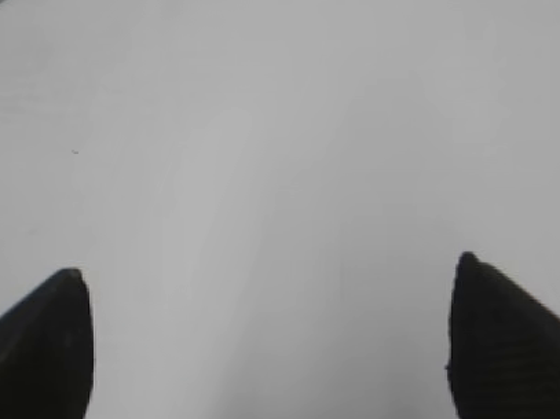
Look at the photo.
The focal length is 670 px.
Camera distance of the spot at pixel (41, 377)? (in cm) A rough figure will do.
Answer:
10
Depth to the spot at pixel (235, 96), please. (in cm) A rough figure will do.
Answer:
42
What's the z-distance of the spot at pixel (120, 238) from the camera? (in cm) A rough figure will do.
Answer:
37
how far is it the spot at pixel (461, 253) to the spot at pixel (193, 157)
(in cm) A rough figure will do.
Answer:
16
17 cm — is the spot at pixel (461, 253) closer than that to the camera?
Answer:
No.
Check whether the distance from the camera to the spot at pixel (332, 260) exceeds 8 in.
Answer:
Yes.
